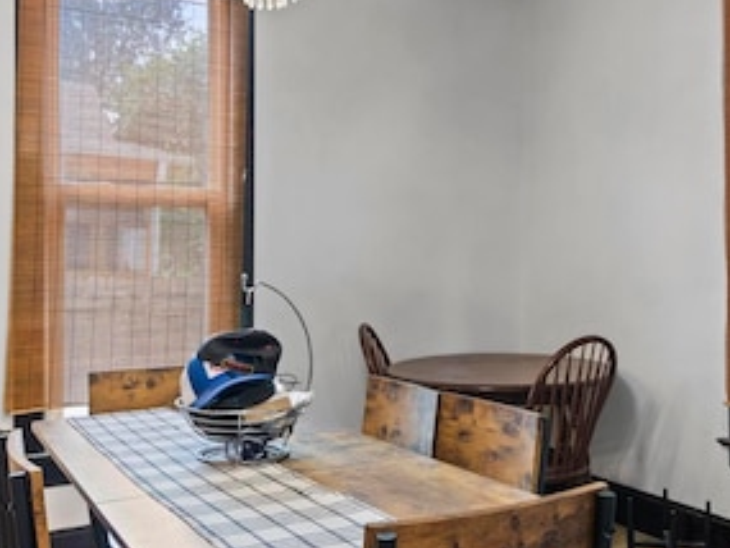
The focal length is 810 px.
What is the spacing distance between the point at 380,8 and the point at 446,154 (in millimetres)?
785

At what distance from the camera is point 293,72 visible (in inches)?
147

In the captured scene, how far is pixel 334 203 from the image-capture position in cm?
385

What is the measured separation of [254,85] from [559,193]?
5.18 ft

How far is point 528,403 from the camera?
2.94m

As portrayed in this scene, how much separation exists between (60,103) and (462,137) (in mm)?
1913

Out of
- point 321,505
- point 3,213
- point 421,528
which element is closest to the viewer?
point 421,528

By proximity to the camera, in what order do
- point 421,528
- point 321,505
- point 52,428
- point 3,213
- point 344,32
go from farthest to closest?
point 344,32
point 3,213
point 52,428
point 321,505
point 421,528

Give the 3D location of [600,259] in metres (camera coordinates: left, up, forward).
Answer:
(-1.13, 0.07, 3.78)

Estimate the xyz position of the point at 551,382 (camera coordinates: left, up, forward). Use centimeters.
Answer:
(-71, -41, 299)

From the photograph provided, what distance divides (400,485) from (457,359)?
2161 mm

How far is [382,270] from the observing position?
13.0 feet

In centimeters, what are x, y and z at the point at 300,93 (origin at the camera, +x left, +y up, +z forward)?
(28, 83, 376)

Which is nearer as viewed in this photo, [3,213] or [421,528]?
[421,528]

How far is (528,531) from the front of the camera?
1.10m

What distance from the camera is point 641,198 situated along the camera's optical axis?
3.55 metres

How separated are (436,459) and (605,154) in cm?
222

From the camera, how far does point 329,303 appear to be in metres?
3.83

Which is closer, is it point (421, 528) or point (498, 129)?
point (421, 528)

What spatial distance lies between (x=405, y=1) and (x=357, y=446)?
104 inches

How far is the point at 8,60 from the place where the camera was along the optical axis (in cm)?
322

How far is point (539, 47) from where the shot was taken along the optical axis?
4.21m

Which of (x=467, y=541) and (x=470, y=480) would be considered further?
(x=470, y=480)
